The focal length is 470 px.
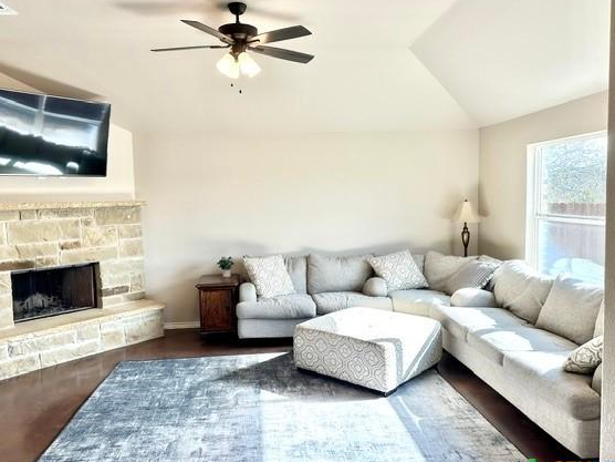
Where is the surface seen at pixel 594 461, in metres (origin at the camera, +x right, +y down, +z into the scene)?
(1.53, 1.23, 2.51)

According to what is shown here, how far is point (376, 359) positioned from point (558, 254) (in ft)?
7.10

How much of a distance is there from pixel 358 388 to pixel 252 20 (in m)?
2.91

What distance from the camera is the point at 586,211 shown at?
13.0 feet

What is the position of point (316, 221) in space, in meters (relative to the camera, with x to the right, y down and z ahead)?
(0.11, -0.12, 5.75)

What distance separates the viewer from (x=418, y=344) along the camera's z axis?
374 cm

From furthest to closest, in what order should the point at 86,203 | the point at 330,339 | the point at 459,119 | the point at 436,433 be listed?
the point at 459,119
the point at 86,203
the point at 330,339
the point at 436,433

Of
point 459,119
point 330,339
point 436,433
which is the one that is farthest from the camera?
point 459,119

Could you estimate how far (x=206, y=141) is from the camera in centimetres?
553

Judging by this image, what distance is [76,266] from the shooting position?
4.94 meters

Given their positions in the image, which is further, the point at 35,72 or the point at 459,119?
the point at 459,119

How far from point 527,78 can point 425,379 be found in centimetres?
267

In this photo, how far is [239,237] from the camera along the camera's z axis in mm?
5635

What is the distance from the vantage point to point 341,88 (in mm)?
4862

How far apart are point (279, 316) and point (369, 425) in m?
1.87

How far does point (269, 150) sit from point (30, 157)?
8.27 ft

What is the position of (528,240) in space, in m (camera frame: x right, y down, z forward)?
(2.24, 0.10, 4.81)

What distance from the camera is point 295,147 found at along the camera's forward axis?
5672 millimetres

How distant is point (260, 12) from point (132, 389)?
303 centimetres

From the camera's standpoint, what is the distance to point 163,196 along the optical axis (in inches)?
215

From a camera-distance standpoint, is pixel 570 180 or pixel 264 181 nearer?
pixel 570 180

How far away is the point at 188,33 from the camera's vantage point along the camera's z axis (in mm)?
3750
